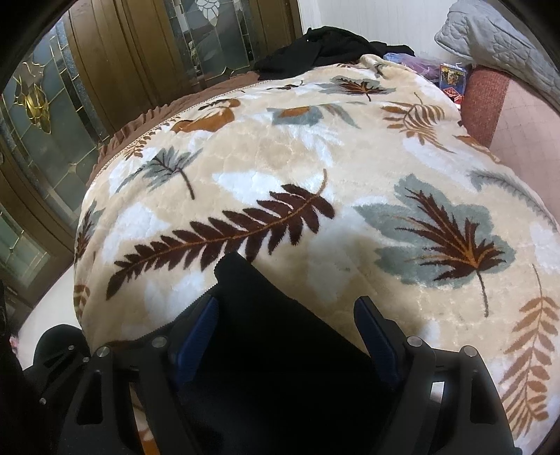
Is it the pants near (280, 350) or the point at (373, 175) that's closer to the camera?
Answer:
the pants near (280, 350)
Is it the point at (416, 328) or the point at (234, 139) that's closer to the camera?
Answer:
the point at (416, 328)
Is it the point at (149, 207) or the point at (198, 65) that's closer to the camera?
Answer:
the point at (149, 207)
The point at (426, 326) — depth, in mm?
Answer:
about 114 millimeters
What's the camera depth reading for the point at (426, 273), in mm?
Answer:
about 133 millimeters
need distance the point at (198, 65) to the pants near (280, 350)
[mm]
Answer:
about 1023 millimeters
